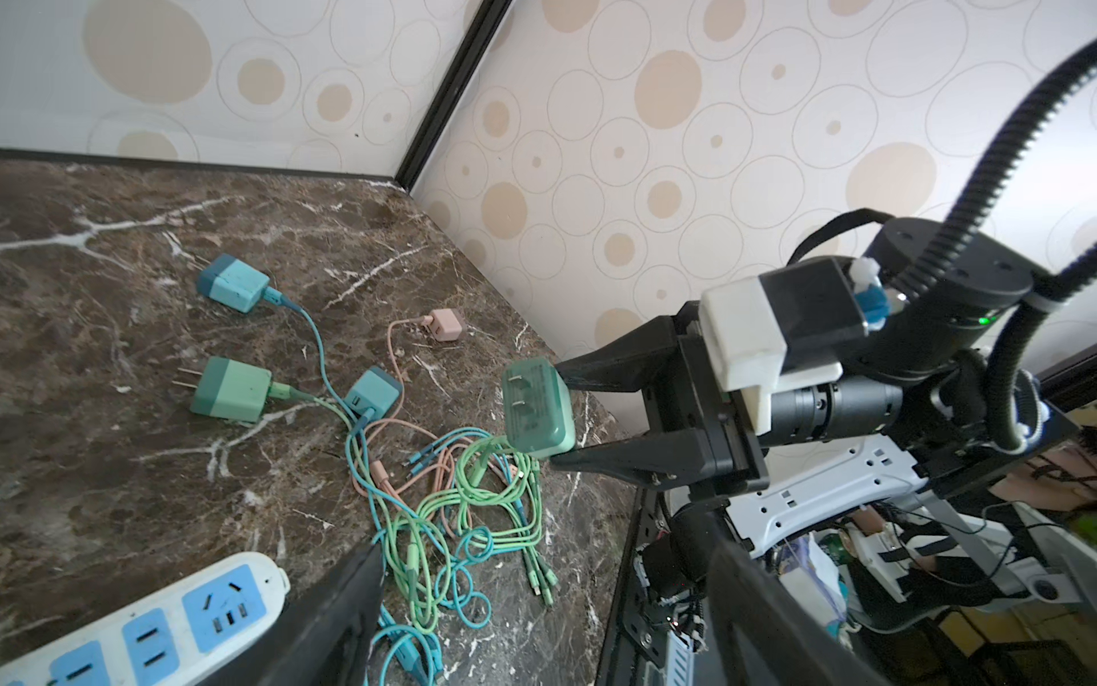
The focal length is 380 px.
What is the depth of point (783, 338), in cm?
12.9
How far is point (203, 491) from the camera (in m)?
0.282
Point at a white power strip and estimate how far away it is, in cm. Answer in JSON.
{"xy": [188, 627], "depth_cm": 21.8}
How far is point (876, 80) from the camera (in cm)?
53.6
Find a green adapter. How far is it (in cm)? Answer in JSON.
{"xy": [535, 391], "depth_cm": 19.3}
